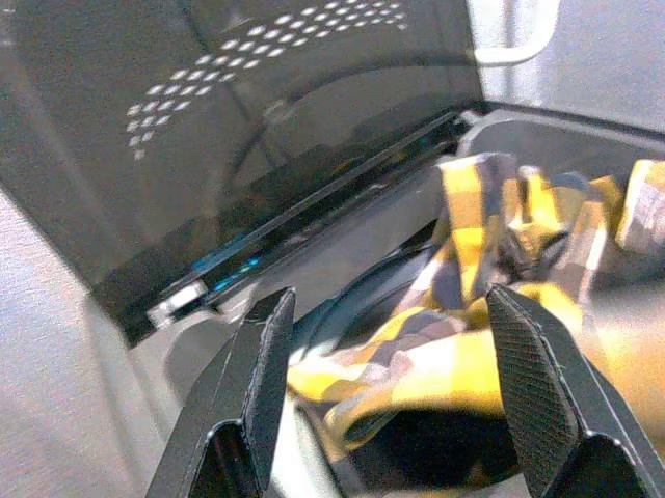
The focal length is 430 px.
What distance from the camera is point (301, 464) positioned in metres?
0.343

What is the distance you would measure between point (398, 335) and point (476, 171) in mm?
168

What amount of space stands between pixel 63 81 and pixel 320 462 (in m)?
0.344

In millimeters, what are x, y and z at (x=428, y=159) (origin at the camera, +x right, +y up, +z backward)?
(93, 89, -433)

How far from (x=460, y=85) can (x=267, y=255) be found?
0.272 meters

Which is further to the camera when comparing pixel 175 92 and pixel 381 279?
pixel 381 279

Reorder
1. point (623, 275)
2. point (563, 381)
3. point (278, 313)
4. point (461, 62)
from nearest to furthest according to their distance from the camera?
point (563, 381), point (278, 313), point (623, 275), point (461, 62)

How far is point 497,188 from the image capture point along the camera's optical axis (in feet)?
1.242

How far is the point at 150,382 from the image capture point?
0.889ft

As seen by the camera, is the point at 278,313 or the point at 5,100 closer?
the point at 278,313

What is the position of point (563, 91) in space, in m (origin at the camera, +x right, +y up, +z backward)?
(0.412, 0.283, -0.770)

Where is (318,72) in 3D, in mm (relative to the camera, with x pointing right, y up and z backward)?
(-16, 150, -362)

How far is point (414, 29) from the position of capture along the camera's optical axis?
15.67 inches

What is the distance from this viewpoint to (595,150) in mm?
382

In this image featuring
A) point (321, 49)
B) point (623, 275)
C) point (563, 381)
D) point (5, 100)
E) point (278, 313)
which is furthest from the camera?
point (321, 49)

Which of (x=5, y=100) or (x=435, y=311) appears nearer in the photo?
(x=5, y=100)

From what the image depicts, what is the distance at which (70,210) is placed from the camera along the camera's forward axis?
0.922ft

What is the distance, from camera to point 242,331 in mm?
88

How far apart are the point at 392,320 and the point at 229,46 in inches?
11.09

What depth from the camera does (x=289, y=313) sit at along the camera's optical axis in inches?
4.10

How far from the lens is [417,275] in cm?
48.1

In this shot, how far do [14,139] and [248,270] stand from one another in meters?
0.181

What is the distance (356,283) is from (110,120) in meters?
0.271
